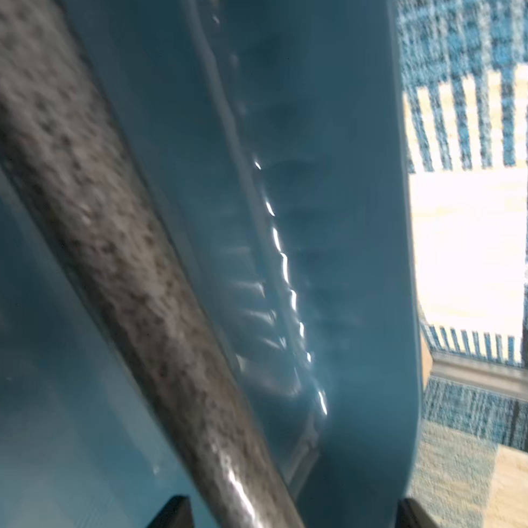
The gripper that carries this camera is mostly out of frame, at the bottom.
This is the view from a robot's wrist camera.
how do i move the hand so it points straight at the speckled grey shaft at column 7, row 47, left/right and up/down 4.3 centimetres left and 9.7 centimetres up to line up with the speckled grey shaft at column 7, row 47.
